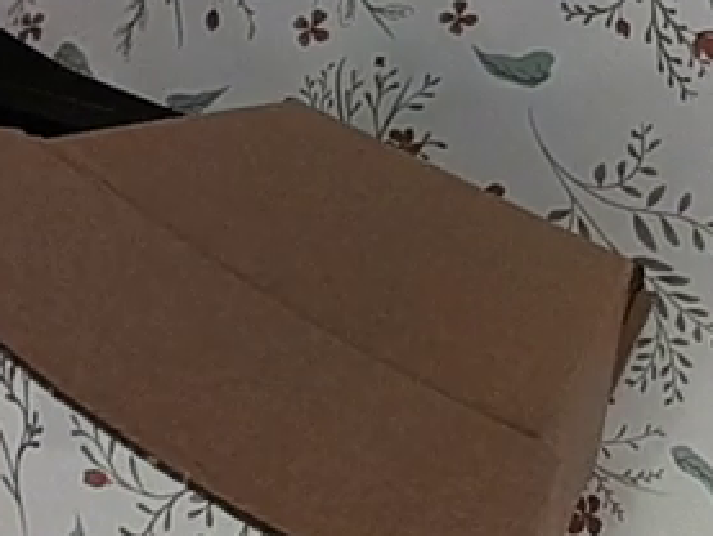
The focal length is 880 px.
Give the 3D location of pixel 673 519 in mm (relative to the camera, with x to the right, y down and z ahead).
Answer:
(96, 81, 256)

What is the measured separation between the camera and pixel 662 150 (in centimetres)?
27.1

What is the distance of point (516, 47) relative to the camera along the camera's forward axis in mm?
290

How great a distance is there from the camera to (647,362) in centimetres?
26.5

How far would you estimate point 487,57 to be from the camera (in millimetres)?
293

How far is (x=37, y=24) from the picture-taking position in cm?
35.4

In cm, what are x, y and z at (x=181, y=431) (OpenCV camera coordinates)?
(-2.0, 1.9, 9.8)

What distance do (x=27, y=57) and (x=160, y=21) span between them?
0.503 ft

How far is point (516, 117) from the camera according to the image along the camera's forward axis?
11.30 inches

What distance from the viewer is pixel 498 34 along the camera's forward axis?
0.960ft

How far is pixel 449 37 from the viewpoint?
29.8 cm

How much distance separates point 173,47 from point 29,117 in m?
0.14

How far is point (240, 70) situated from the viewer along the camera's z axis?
0.32 metres

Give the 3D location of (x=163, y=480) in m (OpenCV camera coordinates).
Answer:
(-0.071, 0.077, 0.308)
